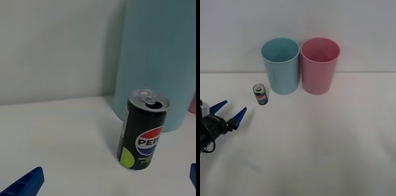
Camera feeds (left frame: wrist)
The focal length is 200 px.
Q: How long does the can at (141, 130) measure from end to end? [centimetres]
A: I'd say 10.9 cm.
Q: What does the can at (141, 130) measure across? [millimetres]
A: About 48 mm.
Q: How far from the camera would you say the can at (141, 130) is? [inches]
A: About 9.1 in.
